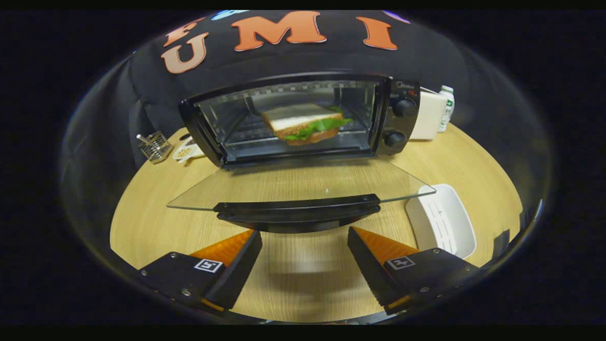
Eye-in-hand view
In camera coordinates, pixel (260, 64) has a depth of 0.569 metres.
The depth at the white dish @ (186, 151) is 0.438 metres.
Of pixel (407, 106) and the white box @ (428, 117), the shallower in depth is pixel (407, 106).
The depth at pixel (175, 112) is 0.723 metres.
Checking pixel (245, 241) against pixel (183, 186), the one with less depth is pixel (245, 241).
The z-distance from the camera to pixel (359, 166) is 0.311 metres.
